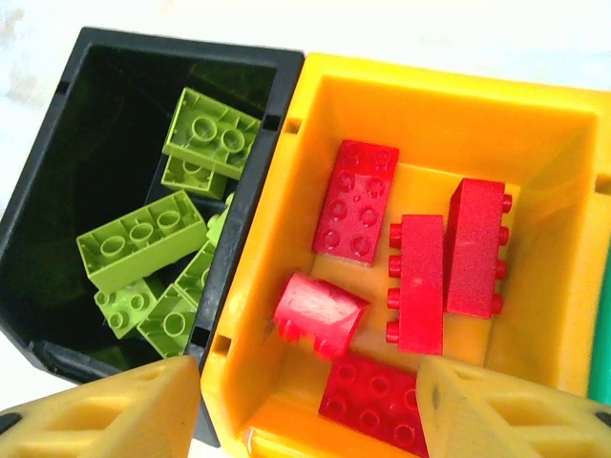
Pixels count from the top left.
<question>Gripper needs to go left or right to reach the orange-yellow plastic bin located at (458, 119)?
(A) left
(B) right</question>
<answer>B</answer>
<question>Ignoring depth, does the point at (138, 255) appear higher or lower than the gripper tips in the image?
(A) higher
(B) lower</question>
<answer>A</answer>
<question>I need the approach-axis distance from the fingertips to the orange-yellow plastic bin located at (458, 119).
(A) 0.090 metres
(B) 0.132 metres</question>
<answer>A</answer>
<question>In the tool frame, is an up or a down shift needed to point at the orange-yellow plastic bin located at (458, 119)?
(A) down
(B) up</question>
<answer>B</answer>
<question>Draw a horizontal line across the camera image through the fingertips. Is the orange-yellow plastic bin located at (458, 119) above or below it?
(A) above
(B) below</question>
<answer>A</answer>
